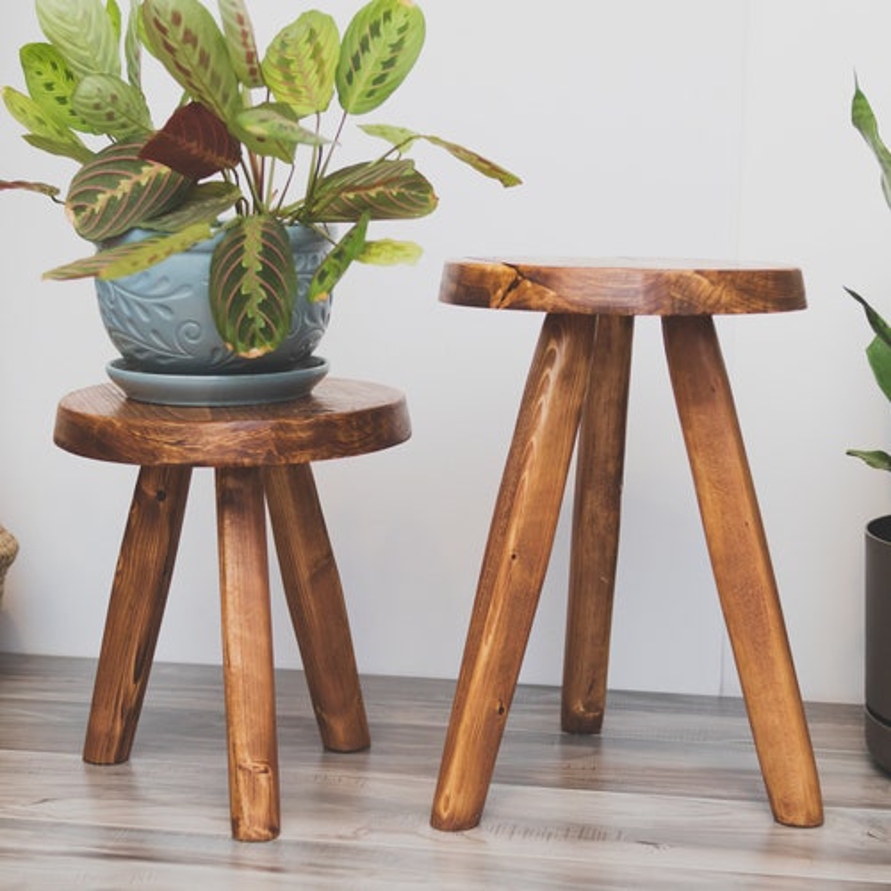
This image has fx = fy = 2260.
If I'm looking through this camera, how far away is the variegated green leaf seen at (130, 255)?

1.660m

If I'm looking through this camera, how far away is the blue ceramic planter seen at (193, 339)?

1.762m

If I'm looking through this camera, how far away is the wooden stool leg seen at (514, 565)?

1.783m

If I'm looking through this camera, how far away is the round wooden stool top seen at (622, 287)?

1.714m

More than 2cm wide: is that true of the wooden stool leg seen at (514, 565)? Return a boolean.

true

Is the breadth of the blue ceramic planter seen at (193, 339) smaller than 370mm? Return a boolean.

true

